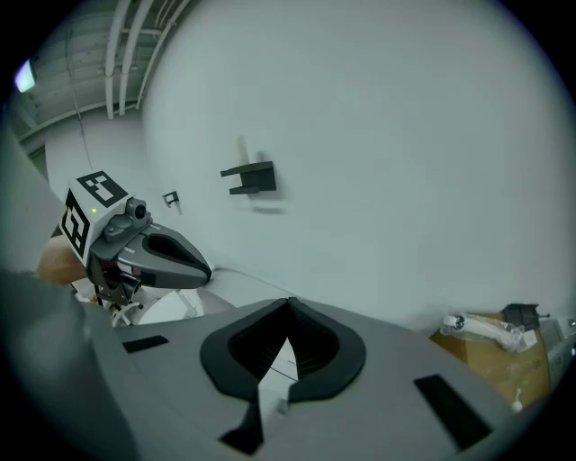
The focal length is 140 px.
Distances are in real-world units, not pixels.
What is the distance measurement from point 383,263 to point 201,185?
94.2cm

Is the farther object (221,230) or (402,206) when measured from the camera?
(221,230)

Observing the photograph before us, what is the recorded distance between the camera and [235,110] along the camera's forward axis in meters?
0.37

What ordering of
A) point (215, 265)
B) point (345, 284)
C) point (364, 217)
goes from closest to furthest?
point (364, 217), point (345, 284), point (215, 265)

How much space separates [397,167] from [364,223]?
164mm

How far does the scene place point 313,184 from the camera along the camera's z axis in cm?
37.1

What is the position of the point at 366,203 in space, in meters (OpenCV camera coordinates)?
(0.198, -0.074, 0.319)

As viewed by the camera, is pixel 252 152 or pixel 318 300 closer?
pixel 252 152

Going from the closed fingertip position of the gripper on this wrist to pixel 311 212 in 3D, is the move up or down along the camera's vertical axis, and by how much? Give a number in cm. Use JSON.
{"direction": "up", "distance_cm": 11.7}

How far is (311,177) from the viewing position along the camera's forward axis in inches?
14.39

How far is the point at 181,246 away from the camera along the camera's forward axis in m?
0.15

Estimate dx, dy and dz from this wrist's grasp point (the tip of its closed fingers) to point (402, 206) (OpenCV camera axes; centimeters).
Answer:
(28.2, -11.6, 16.6)

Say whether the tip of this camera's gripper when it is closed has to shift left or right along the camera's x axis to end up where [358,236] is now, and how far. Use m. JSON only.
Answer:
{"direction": "right", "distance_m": 0.206}

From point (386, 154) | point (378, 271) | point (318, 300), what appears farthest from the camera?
point (318, 300)

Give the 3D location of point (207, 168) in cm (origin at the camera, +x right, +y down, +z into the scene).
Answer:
(-41.7, -32.4, 59.2)

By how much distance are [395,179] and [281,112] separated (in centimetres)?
34.9

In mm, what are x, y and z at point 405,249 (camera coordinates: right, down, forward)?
(319, 47, 308)

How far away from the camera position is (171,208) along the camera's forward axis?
1.24 m

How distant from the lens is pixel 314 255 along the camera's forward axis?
1.597 feet

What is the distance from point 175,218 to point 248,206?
1.33 meters

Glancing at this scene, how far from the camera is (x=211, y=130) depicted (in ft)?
1.51

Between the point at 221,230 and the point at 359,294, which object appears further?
the point at 221,230

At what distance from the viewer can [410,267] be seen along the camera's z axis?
1.038ft

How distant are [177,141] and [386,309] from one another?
4.717ft

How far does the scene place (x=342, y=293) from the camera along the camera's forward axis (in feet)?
1.63

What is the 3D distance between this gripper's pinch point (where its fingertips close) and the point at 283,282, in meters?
0.61

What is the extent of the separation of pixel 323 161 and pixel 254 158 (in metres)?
0.25
